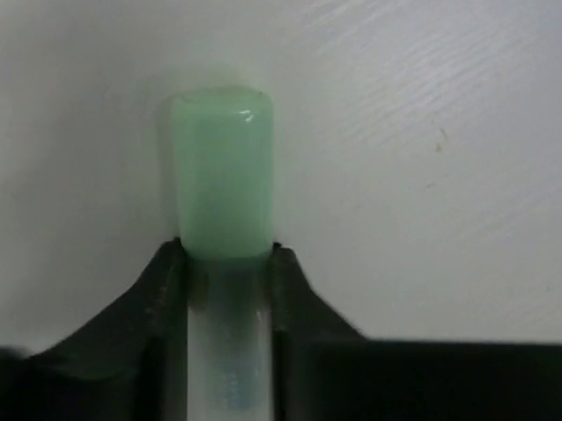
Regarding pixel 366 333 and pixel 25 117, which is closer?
pixel 25 117

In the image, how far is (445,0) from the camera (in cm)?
12.6

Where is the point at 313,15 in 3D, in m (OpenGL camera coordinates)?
(0.007, 0.046, -0.124)

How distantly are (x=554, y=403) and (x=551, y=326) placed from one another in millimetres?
163

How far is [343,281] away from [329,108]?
0.053 metres

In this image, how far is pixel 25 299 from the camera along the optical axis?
14.8 centimetres

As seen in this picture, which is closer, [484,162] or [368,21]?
[368,21]

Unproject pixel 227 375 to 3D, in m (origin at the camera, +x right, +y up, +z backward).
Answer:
(-0.016, -0.047, -0.154)

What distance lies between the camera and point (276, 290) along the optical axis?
11.0 centimetres

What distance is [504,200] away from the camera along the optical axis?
153 mm

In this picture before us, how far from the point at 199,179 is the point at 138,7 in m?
0.041

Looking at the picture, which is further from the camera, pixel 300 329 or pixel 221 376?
pixel 221 376

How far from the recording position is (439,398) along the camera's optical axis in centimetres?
3.2

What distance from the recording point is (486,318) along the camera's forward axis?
0.172 meters

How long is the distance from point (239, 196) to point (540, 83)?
0.273 ft

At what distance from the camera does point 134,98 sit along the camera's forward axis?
4.99 inches

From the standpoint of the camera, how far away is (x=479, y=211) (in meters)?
0.154

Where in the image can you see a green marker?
[221, 180]
